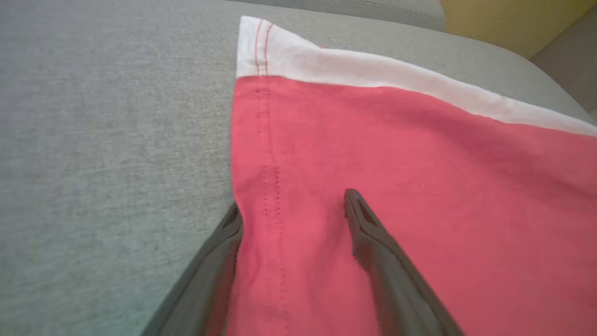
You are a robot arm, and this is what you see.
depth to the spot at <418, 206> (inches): 5
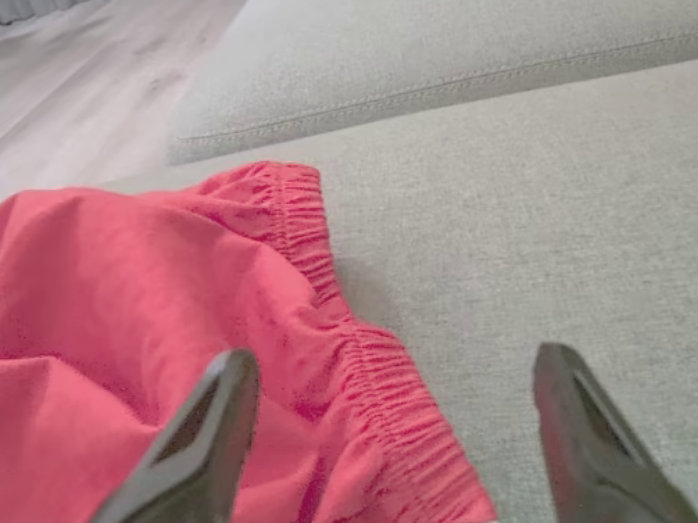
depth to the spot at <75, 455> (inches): 7
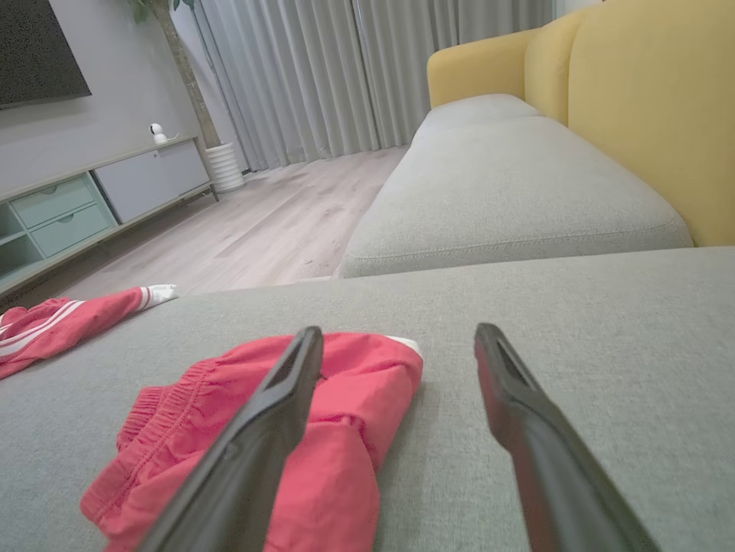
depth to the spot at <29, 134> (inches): 86
